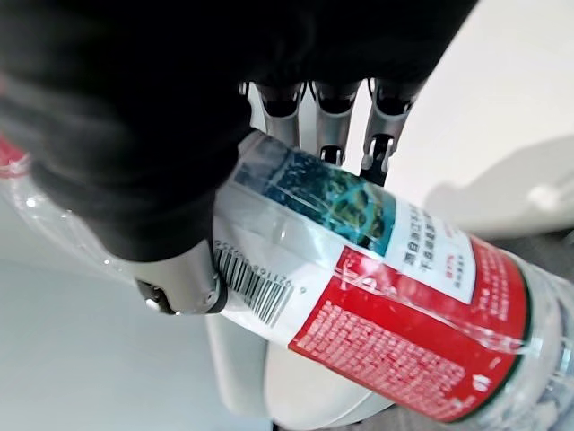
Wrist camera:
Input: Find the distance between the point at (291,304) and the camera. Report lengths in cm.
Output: 8.5
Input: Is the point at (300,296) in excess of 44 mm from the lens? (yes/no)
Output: yes
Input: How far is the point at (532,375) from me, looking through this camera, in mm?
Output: 79
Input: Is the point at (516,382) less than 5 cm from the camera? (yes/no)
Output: no
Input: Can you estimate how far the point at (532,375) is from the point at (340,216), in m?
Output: 0.069
